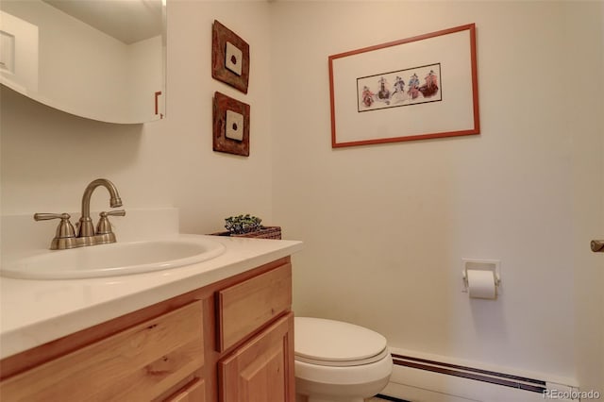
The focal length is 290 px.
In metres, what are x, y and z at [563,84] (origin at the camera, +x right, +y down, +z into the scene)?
(1.09, -0.48, 1.19)

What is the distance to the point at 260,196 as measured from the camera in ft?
5.41

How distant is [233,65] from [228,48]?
0.08 metres

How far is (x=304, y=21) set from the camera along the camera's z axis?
1.67 m

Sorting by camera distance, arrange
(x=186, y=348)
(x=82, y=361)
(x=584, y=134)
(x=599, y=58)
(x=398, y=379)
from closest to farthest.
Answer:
(x=82, y=361) < (x=186, y=348) < (x=599, y=58) < (x=584, y=134) < (x=398, y=379)

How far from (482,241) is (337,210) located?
70 cm

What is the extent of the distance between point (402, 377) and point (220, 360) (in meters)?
1.09

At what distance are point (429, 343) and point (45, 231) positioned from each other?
61.7 inches

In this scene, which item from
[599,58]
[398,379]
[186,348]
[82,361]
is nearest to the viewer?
[82,361]

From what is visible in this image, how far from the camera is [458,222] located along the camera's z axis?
1.35 metres

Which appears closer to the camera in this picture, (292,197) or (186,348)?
(186,348)

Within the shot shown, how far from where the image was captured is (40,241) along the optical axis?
73cm

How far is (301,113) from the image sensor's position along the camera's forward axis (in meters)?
1.68

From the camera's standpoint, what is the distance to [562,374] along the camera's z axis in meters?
1.20

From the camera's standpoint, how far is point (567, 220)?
3.90 feet

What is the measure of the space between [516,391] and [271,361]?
1098mm

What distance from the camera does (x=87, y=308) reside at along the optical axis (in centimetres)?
37

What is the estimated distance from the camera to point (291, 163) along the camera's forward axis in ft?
5.59

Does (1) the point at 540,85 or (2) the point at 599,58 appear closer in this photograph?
(2) the point at 599,58

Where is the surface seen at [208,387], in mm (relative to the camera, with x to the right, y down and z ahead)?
(-190, 377, 581)

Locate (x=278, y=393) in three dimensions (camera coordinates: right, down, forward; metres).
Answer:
(-0.06, 0.54, 0.80)

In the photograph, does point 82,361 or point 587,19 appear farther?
point 587,19

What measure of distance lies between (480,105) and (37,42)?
1.59m
